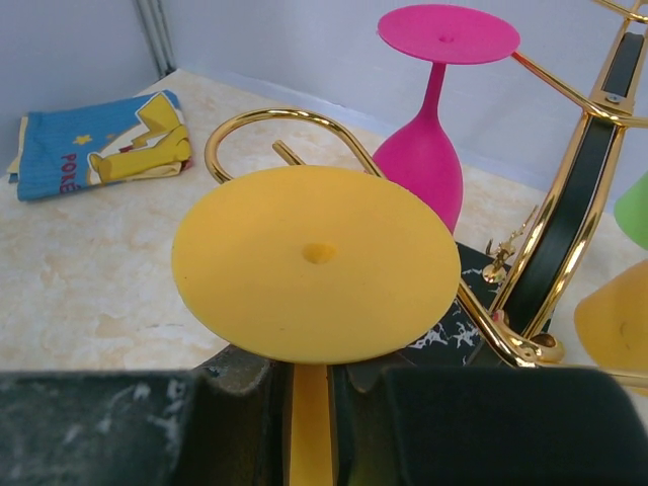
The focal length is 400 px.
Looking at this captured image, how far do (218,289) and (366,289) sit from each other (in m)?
0.035

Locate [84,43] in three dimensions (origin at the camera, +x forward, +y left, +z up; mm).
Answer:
(658, 402, 341)

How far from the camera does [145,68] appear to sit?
0.775m

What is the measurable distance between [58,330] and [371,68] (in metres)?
0.543

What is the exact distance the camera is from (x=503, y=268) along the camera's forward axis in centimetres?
44.0

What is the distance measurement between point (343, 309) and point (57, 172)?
0.604 m

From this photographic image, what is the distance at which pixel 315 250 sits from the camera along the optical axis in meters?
0.104

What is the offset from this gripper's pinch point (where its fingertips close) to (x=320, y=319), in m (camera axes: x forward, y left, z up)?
(-0.061, -0.003, 0.004)

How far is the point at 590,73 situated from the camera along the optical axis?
1.537 ft

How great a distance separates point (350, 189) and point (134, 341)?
37.1 cm

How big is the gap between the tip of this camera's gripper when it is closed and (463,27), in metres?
0.181

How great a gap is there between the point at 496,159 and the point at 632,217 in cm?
26.7

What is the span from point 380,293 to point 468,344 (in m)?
0.335

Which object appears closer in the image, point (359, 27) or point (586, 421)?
point (586, 421)

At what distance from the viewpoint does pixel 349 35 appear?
1.934ft

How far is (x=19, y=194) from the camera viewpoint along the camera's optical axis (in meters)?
0.520

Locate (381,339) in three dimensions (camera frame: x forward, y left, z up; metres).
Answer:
(0.084, -0.012, -0.020)

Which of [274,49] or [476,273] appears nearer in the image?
[476,273]

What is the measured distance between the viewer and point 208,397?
0.033m

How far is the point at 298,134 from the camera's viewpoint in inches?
25.15

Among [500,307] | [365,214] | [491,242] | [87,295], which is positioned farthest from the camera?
[491,242]

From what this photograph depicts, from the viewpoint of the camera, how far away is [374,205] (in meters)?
0.118

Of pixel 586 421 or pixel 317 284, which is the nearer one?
pixel 586 421

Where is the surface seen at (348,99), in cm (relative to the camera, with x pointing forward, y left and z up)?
(66.6, -4.2, 24.7)

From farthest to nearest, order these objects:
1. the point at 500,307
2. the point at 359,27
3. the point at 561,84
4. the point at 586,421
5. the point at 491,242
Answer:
1. the point at 359,27
2. the point at 491,242
3. the point at 561,84
4. the point at 500,307
5. the point at 586,421

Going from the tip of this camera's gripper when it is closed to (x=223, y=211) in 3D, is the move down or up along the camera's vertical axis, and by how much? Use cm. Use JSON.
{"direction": "up", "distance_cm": 3.0}

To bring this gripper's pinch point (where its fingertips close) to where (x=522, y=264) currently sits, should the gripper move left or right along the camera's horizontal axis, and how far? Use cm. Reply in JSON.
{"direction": "right", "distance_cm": 8.1}
